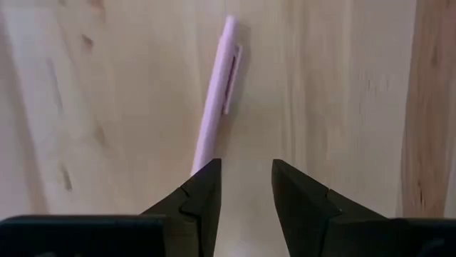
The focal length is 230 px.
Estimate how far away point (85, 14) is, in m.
0.109
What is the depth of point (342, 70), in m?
0.138
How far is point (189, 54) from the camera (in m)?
0.121
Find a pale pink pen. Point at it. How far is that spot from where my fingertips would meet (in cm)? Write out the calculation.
Where the fingertips would meet: at (250, 171), depth ≈ 11.0 cm
Pale pink pen: at (224, 71), depth ≈ 12.2 cm
Ahead = object depth - fingertip depth = 12.2 - 11.0 = 1.2 cm
Right of the fingertips ≈ -1.3 cm
Down from the fingertips ≈ -5.0 cm
Total distance = sqrt(ahead^2 + right^2 + down^2) = sqrt(1.2^2 + (-1.3)^2 + (-5.0)^2) = 5.3 cm
